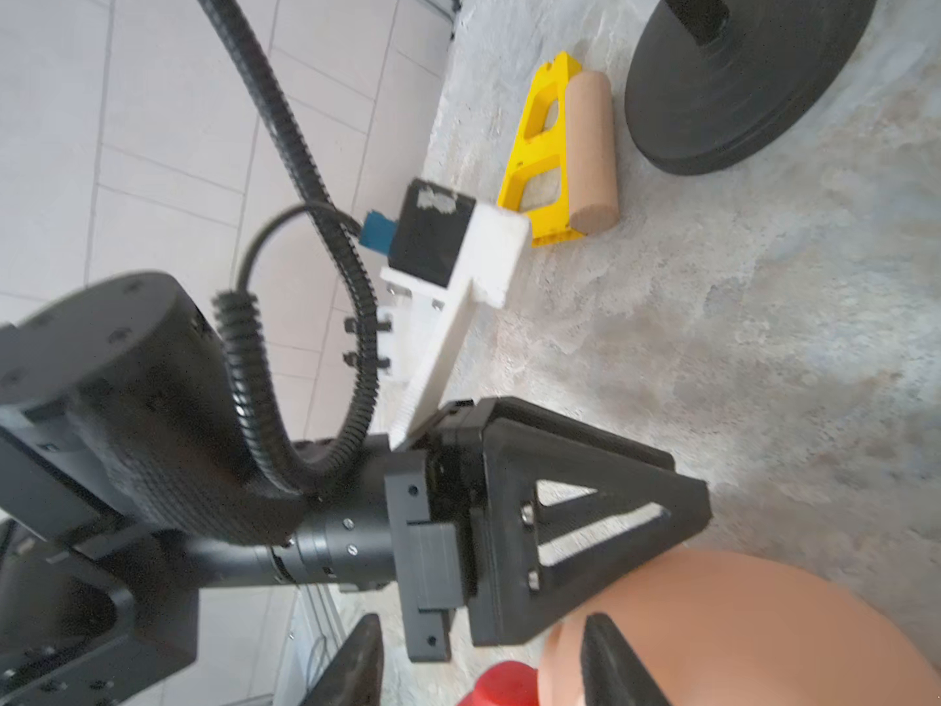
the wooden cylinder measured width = 29 mm.
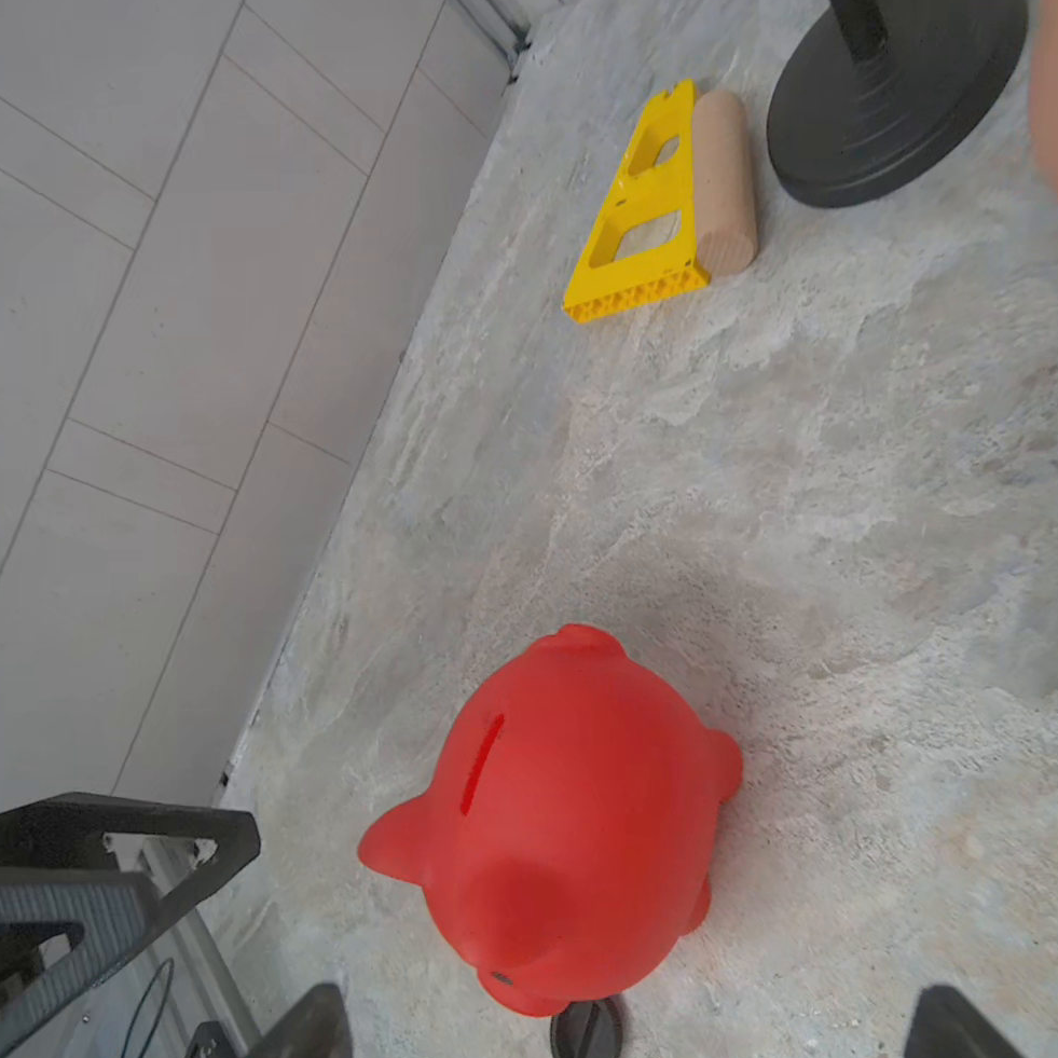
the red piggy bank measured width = 104 mm.
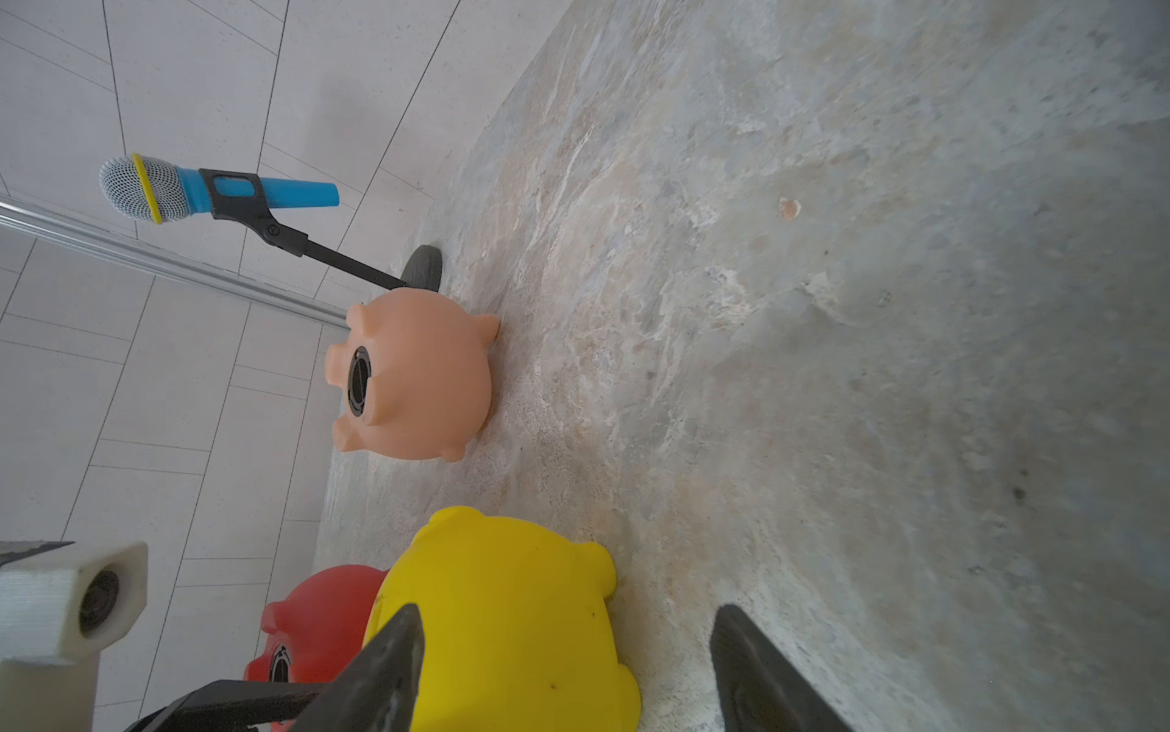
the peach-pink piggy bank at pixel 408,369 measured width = 120 mm.
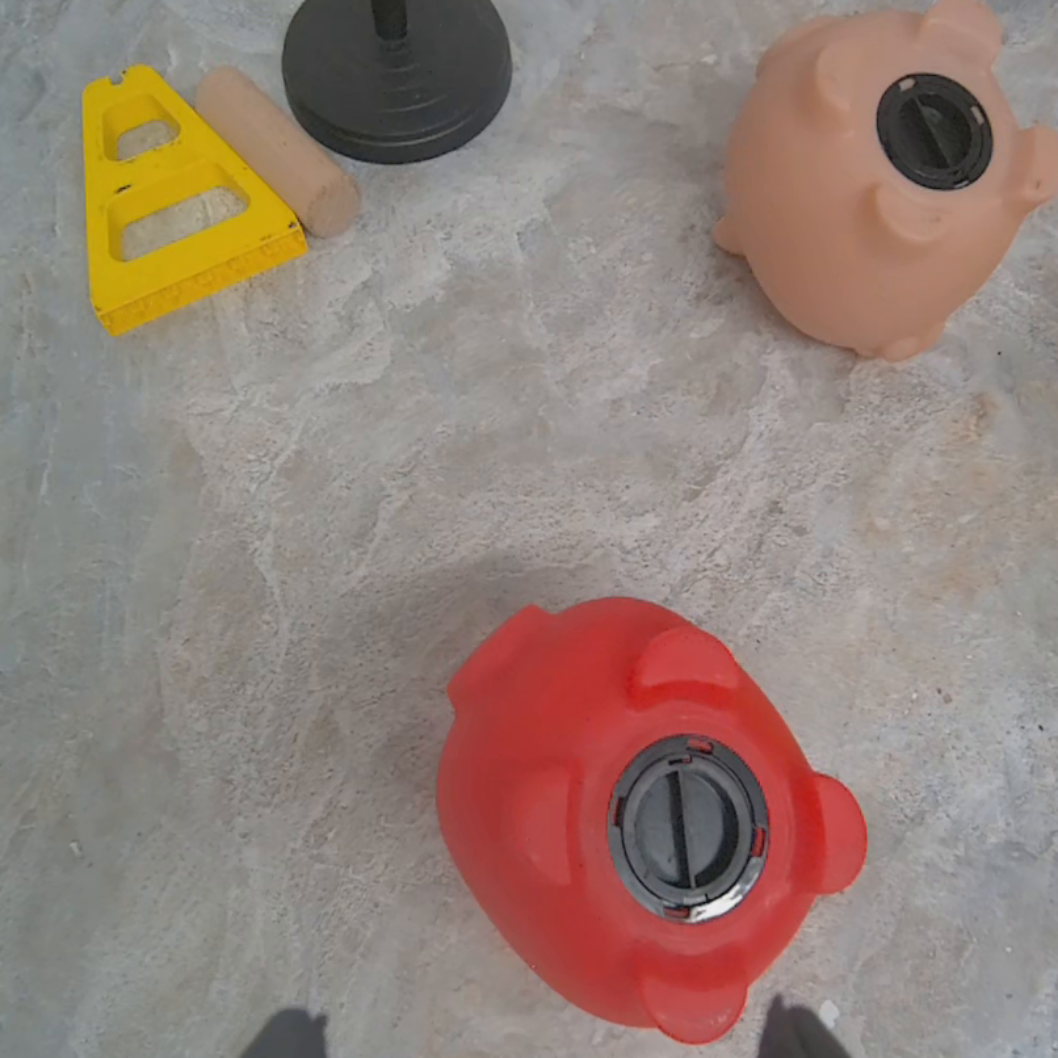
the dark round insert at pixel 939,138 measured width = 44 mm.
